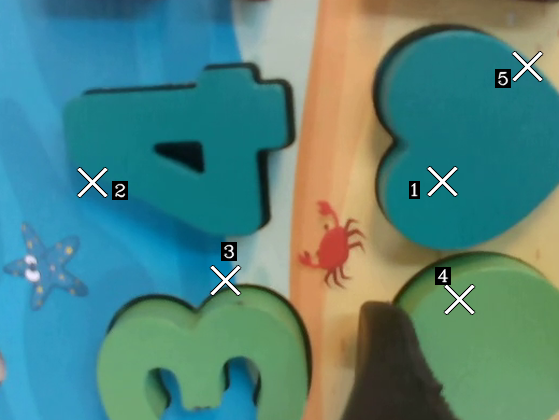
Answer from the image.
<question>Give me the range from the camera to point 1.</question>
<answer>0.111 metres.</answer>
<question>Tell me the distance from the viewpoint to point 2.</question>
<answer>0.118 metres.</answer>
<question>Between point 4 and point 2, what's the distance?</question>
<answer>0.068 metres.</answer>
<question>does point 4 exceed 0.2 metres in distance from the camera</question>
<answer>No.</answer>
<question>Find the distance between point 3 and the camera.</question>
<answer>0.121 metres.</answer>
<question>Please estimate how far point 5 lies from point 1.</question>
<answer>0.023 metres.</answer>
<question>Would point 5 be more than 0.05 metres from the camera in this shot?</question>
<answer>Yes.</answer>
